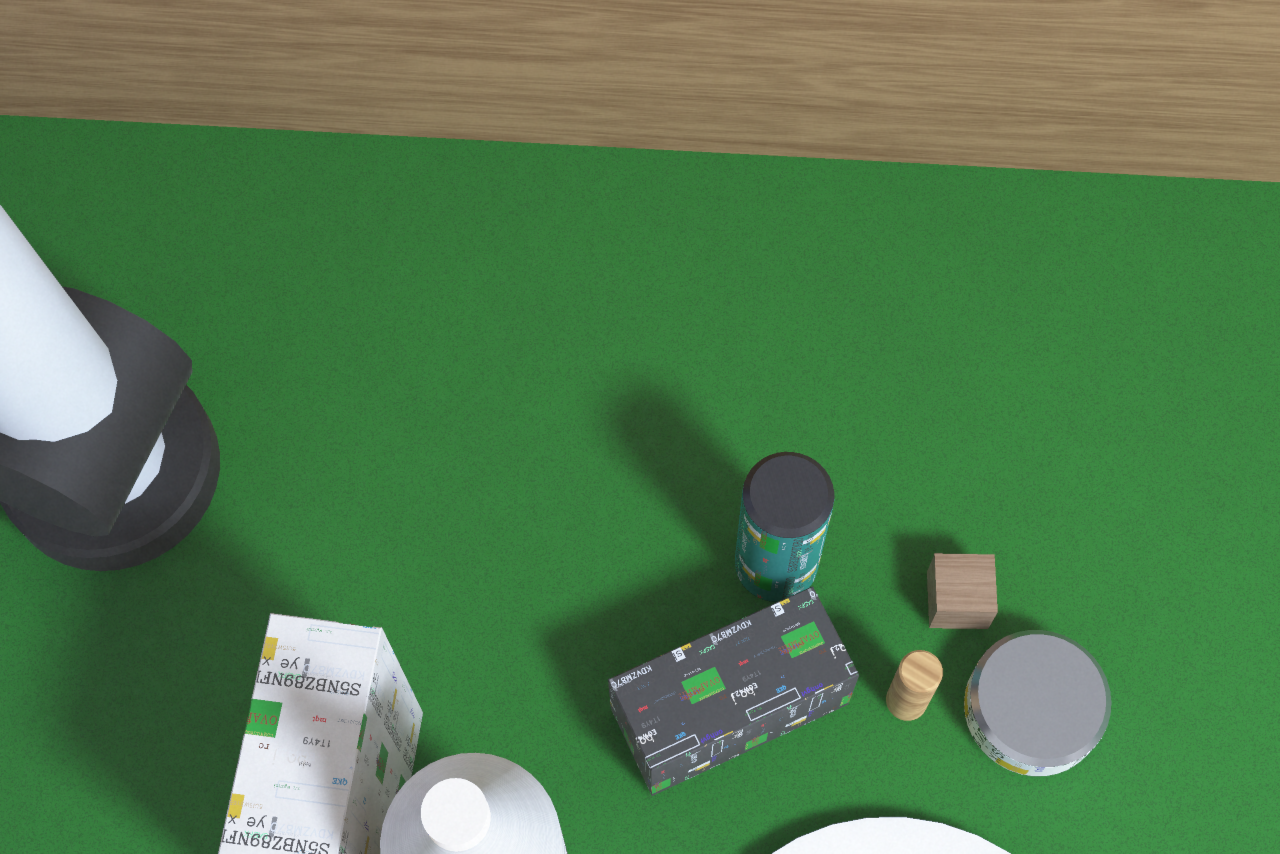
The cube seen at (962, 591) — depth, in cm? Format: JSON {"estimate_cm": 117.7}
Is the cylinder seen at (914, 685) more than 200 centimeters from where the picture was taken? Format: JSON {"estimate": false}
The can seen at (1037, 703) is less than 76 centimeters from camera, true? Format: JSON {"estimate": false}
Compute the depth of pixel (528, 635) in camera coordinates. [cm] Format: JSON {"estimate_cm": 120.8}
